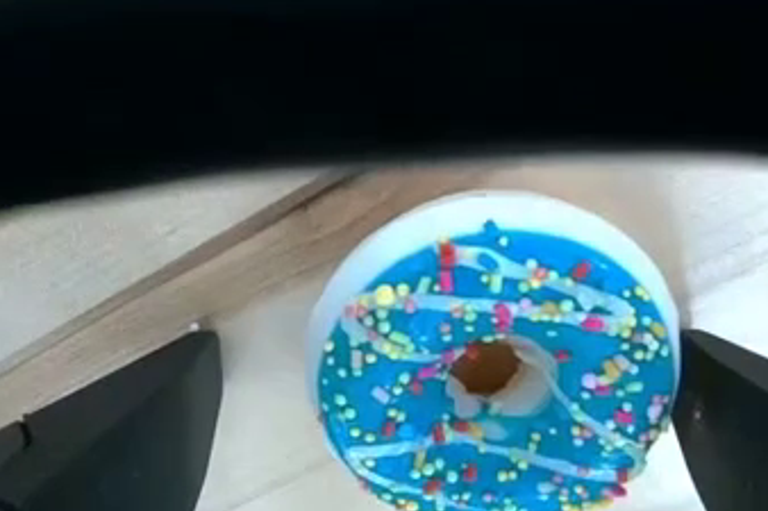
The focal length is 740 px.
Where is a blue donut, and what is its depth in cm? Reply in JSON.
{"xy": [516, 457], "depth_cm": 10.4}
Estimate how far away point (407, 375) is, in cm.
9.9
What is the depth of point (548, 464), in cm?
10.4
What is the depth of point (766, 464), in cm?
8.2
